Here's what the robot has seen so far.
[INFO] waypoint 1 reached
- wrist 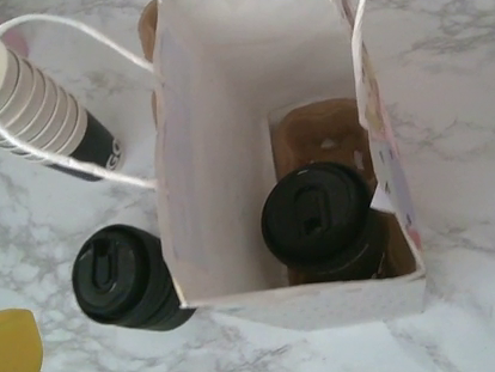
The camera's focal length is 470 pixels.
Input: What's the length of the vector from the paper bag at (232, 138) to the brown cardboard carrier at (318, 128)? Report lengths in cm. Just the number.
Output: 14.1
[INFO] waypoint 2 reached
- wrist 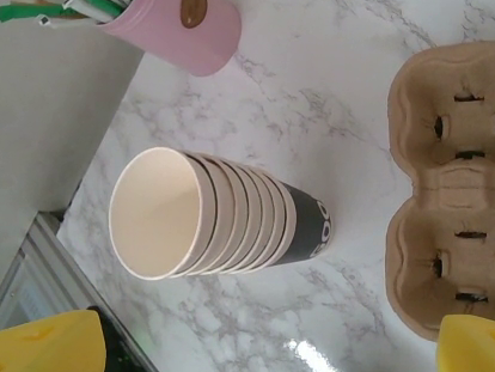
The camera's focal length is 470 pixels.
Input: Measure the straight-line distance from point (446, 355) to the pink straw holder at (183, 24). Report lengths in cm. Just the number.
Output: 48.4
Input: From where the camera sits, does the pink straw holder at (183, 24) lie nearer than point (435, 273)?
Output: No
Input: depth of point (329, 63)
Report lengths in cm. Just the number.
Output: 49.5
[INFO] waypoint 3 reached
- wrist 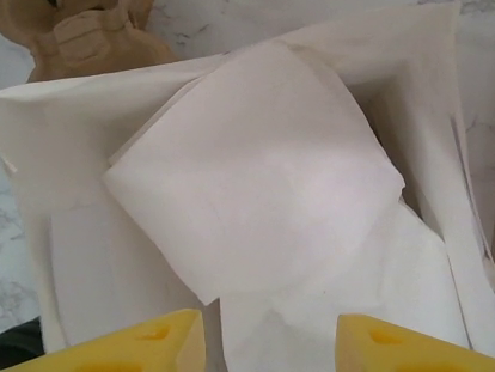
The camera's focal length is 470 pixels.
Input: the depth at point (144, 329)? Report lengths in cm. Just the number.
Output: 8.3
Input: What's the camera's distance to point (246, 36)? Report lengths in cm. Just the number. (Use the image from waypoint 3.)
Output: 36.7
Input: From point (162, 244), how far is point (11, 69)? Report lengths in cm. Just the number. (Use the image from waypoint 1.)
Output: 26.9
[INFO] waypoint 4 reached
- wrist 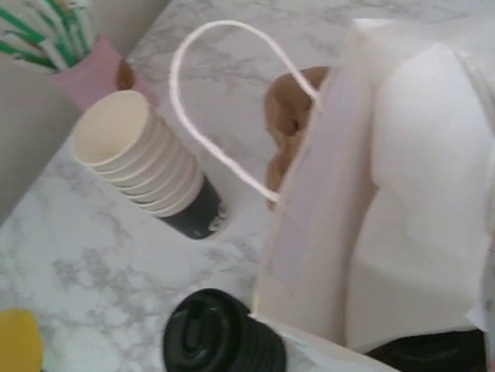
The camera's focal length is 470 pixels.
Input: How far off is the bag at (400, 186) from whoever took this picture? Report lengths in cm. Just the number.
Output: 34.1
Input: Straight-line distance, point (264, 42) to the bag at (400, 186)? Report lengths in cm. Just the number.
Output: 49.0
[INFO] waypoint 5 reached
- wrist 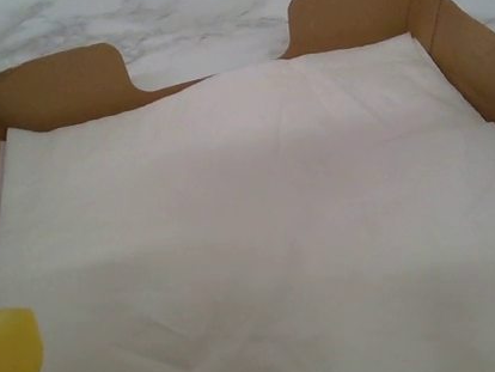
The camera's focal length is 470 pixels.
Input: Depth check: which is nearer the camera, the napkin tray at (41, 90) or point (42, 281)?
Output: point (42, 281)
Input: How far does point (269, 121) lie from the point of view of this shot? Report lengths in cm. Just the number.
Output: 20.0
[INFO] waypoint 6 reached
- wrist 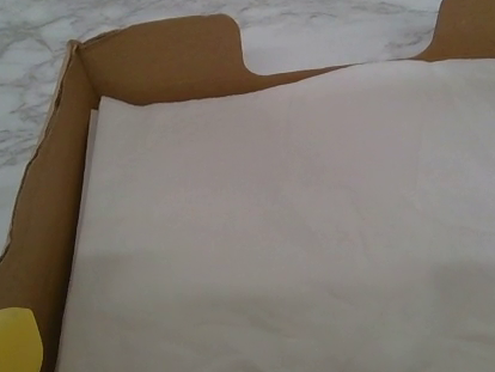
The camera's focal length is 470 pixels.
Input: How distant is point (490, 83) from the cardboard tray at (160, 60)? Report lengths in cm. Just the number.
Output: 12.8
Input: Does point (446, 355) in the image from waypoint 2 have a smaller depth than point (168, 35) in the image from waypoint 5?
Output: Yes
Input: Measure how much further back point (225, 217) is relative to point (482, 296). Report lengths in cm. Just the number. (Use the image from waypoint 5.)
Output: 2.7
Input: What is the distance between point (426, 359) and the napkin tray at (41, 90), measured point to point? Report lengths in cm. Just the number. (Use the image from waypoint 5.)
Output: 18.4
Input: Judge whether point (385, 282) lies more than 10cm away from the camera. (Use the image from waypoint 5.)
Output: Yes
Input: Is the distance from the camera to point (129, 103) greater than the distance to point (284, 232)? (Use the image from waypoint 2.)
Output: Yes
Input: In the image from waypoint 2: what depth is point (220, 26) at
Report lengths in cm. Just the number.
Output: 54.8
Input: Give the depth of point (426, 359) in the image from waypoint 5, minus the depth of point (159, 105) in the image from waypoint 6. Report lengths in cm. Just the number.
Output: -4.9
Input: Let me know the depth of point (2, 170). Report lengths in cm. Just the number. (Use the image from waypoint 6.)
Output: 20.8
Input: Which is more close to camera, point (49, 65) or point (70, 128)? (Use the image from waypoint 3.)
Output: point (70, 128)
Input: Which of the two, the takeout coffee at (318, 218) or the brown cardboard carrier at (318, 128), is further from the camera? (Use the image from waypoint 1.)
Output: brown cardboard carrier
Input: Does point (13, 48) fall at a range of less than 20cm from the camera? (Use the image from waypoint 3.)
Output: No
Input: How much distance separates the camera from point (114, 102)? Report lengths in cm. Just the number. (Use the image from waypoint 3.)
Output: 13.4
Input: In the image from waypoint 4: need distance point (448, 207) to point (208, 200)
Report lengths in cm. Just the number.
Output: 29.7
